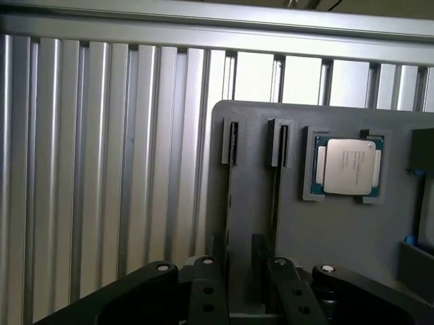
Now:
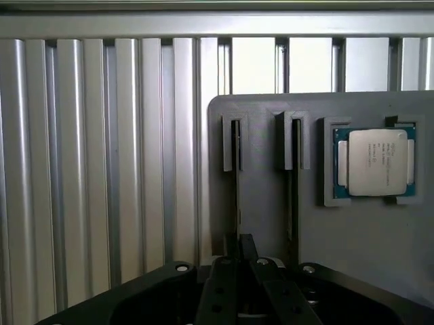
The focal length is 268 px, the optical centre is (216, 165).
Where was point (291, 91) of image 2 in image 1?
[283, 101]
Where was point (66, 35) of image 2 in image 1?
[98, 38]
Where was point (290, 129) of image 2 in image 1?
[279, 133]
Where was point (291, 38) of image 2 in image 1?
[287, 56]
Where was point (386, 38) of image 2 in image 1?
[367, 63]
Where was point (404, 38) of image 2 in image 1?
[382, 64]
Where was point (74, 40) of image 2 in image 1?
[104, 44]
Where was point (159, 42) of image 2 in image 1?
[175, 50]
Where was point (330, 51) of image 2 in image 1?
[319, 70]
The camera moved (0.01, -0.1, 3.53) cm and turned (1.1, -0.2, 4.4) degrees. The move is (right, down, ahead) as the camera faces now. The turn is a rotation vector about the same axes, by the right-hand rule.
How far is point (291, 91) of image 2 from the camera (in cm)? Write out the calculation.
Same point in image 1: (283, 101)
Lens distortion: small
With the camera's turn undone = (283, 101) rotated by (-1.1, 0.2, -4.4) degrees = (279, 101)
Parallax in x = 279 - 291 = -12 px
Pixels from centre = 279 - 216 = 63 px
Depth = (focal length * move right - pixels from centre * move ahead) / parallax = (268 * 0.01 - 63 * 3.53) / (-12) = (2.68 - 222.39) / (-12) = -219.71 / (-12) = 18.3 cm
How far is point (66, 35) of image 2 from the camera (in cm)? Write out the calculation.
Same point in image 1: (98, 38)
Lens distortion: small
With the camera's turn undone = (98, 38) rotated by (-1.1, 0.2, -4.4) degrees = (91, 54)
Parallax in x = 91 - 66 = 25 px
Pixels from centre = 91 - 216 = -125 px
Depth = (focal length * move right - pixels from centre * move ahead) / parallax = (268 * 0.01 - (-125) * 3.53) / 25 = (2.68 - (-441.25)) / 25 = 443.93 / 25 = 17.8 cm
